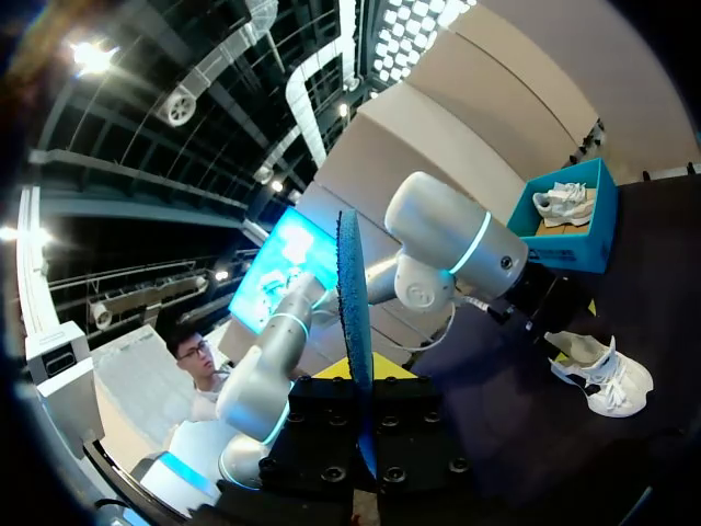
> Straight-line distance, pixel (205, 252) to pixel (318, 273)?
A) 11.56 m
B) 3.65 m
C) 2.05 m
D) 6.50 m
D
> Straight-line distance, pixel (477, 267) to pixel (349, 134)?
A) 1.72 m
B) 0.90 m
C) 0.47 m
D) 0.25 m
A
> Straight-line distance, pixel (180, 203) to pixel (200, 107)?
A) 5.22 m
B) 2.60 m
C) 10.47 m
D) 21.02 m
B
> In this photo, does pixel (200, 107) lie less than 7 m from the point the shot was taken from?
A) Yes
B) No
A
> Which is closer to where the photo was taken from, pixel (318, 273) or pixel (260, 129)?
A) pixel (318, 273)
B) pixel (260, 129)
A
